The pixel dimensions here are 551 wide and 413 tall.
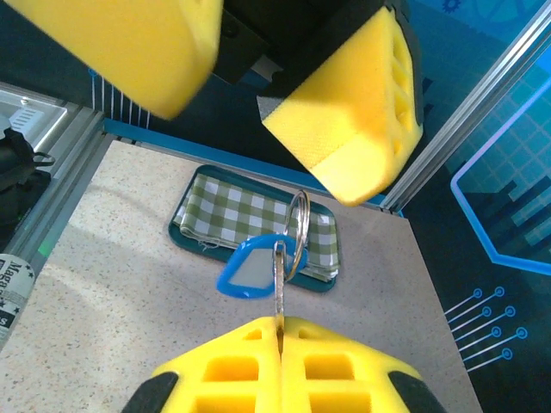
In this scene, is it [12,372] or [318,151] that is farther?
[12,372]

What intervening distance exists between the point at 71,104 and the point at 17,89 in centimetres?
9.5

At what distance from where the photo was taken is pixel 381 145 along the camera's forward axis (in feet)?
0.298

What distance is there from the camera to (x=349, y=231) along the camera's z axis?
73.7cm

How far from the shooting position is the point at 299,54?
5.15 inches

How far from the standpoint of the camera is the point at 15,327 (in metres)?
0.396

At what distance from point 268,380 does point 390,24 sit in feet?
0.352

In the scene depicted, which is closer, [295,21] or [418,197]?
[295,21]

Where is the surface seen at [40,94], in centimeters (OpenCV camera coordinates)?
(-48.1, -23.5, 67.8)

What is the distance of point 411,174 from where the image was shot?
2.725 feet

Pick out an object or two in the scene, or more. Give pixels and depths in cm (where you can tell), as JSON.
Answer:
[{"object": "key", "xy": [247, 268]}, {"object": "green checked cloth", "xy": [249, 215], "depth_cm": 64.9}, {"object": "teal tray", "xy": [190, 243], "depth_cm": 55.8}]

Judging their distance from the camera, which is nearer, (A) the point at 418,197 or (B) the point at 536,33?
(B) the point at 536,33

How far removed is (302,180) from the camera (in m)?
0.822

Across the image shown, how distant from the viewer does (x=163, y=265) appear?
20.52 inches

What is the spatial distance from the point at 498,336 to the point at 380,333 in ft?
0.632

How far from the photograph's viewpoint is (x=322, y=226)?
0.695 metres

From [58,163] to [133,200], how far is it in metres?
0.143

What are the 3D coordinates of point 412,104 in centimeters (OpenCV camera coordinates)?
(4.4, -3.4, 10.9)
